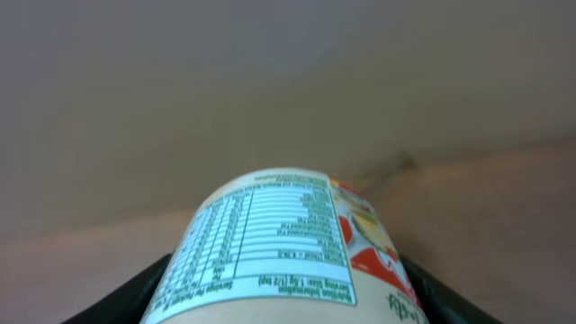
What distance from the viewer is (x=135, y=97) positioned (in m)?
0.233

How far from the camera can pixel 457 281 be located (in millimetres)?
241

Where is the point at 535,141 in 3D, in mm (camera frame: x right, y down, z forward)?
(261, -20, 301)

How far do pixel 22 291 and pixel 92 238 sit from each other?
8.7 cm

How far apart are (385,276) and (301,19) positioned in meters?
0.175

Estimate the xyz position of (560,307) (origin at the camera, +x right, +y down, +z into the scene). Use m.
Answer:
(0.204, 0.109, 0.215)

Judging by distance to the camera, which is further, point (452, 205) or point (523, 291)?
point (452, 205)

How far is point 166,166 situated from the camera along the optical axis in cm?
29.8

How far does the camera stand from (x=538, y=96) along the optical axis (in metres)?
0.254

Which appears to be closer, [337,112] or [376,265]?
[376,265]

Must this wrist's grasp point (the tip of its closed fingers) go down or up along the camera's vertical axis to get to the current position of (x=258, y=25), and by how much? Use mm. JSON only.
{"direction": "up", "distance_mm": 125}

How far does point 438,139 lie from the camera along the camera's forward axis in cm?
29.1

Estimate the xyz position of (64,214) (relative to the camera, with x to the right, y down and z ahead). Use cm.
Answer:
(-27.4, 6.7, 35.8)

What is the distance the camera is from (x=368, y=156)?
0.305 meters

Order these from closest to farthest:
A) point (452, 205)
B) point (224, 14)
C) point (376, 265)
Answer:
point (376, 265)
point (224, 14)
point (452, 205)

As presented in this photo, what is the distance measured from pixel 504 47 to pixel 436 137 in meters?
0.096

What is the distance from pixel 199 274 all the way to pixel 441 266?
0.252 m

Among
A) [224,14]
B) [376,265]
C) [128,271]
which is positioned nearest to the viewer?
[376,265]

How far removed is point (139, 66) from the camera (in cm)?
21.1

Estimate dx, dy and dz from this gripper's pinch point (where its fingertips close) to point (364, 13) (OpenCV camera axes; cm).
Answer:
(5.2, -13.2, 9.6)

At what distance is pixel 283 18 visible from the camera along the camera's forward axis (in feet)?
0.628

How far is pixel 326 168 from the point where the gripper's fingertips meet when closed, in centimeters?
22.9

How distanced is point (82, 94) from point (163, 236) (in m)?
0.181

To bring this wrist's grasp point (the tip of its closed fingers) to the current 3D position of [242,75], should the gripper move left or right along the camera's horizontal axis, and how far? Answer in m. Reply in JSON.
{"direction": "left", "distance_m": 0.032}

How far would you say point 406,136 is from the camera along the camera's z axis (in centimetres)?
28.5

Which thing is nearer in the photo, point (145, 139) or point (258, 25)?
point (258, 25)

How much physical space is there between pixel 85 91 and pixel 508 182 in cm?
38.7
